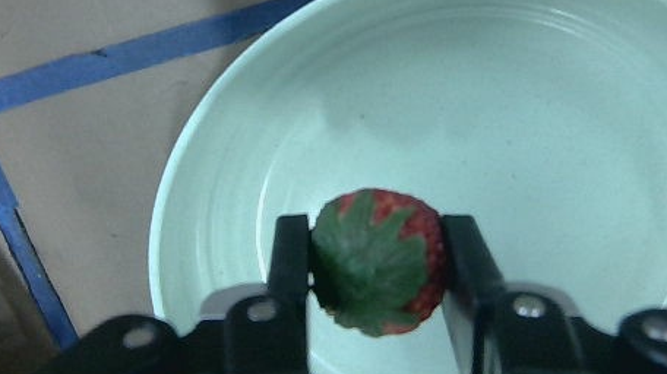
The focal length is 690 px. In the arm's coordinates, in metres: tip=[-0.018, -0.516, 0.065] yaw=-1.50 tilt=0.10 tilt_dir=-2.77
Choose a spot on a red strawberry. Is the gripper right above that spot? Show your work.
Red strawberry: at (378, 265)
Where the gripper would land: (378, 253)
Error right in the image ≈ -0.001 m
Error up in the image ≈ 0.008 m
Image right, in the arm's axes = (cos(yaw), sin(yaw)) = (cos(-1.50), sin(-1.50)) = (0.071, -0.997)
Image up, in the arm's axes = (-sin(yaw), cos(yaw)) = (0.997, 0.071)
Move = error right * image right + error up * image up = -0.001 * (0.071, -0.997) + 0.008 * (0.997, 0.071) = (0.008, 0.002) m
Goal = tip + move = (-0.018, -0.516) + (0.008, 0.002) = (-0.010, -0.514) m
Distance to move = sqrt(0.008^2 + 0.002^2) = 0.008 m
Lined up (within 0.02 m)? 0.008 < 0.02, so yes
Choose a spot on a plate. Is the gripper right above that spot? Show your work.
Plate: at (546, 97)
Where the gripper would land: (378, 253)
Error right in the image ≈ 0.055 m
Error up in the image ≈ 0.018 m
Image right, in the arm's axes = (cos(yaw), sin(yaw)) = (cos(-1.50), sin(-1.50)) = (0.071, -0.997)
Image up, in the arm's axes = (-sin(yaw), cos(yaw)) = (0.997, 0.071)
Move = error right * image right + error up * image up = 0.055 * (0.071, -0.997) + 0.018 * (0.997, 0.071) = (0.022, -0.054) m
Goal = tip + move = (-0.018, -0.516) + (0.022, -0.054) = (0.004, -0.570) m
Distance to move = sqrt(0.022^2 + (-0.054)^2) = 0.058 m
Lined up (within 0.02 m)? 0.058 >= 0.02, so no
